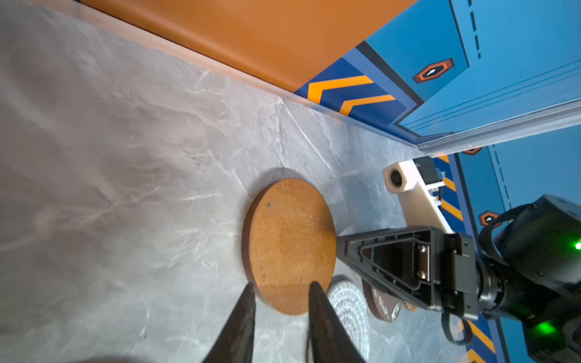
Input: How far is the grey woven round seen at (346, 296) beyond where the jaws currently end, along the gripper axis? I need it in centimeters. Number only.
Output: 8.0
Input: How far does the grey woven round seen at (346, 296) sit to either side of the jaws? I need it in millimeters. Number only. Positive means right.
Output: +69
